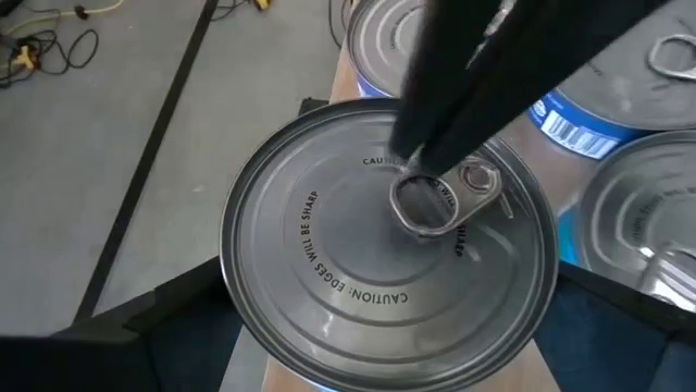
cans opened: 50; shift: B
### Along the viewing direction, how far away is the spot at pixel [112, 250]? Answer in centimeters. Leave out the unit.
132.0

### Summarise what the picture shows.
A dark gripper reaches to the pull tab of a metal can, with more cans beside it and a grey floor with cables in the background.

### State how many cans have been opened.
50 cans have been opened.

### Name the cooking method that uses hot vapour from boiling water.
Steaming

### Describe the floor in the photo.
Grey, with a dark line across it

